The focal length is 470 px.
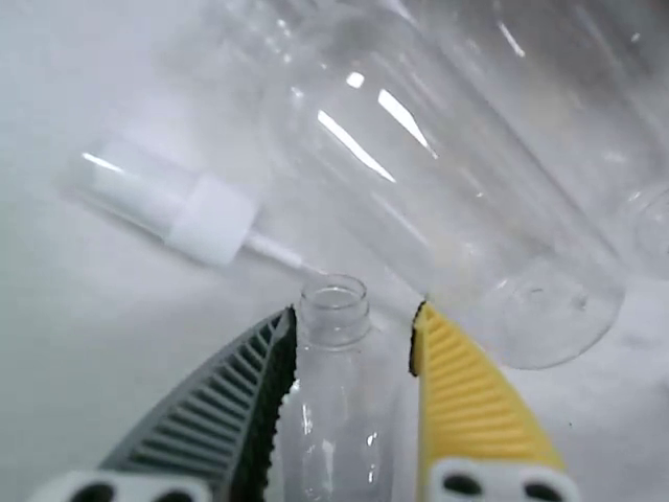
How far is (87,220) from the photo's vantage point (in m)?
0.140

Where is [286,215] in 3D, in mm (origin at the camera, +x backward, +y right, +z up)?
(-144, -15, 11)

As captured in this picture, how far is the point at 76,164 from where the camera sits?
0.134 metres

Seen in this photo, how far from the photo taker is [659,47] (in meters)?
0.133

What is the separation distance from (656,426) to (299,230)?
0.160m

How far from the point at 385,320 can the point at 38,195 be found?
0.366 feet

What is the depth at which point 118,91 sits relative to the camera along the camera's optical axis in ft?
0.418

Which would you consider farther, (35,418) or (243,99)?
(35,418)

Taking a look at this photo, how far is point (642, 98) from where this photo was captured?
138 mm

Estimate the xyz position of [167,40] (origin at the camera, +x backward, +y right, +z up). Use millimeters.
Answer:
(-123, -43, 55)

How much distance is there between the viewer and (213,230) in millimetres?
124

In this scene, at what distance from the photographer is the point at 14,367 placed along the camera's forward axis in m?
0.158

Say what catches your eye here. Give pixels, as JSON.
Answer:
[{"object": "small clear bottle", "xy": [335, 419]}]

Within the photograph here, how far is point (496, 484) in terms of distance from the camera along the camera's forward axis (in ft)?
0.238

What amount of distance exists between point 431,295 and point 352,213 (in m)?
0.039

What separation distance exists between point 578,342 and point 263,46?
0.142m

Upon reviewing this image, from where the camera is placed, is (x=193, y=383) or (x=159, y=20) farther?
(x=159, y=20)

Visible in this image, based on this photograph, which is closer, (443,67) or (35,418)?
(443,67)
